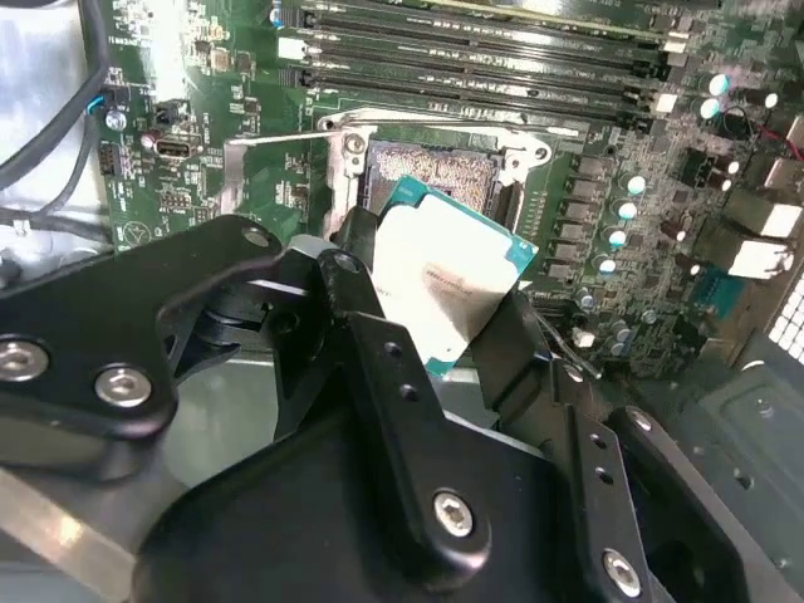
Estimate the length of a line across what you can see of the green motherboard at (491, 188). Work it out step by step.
Actual size ≈ 30.5 cm
Opposite edges: (107, 188), (790, 188)
Size in the image = 790 - 107 = 683 px
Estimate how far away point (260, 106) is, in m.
0.21
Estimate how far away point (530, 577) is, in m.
0.07
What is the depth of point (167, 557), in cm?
5.2
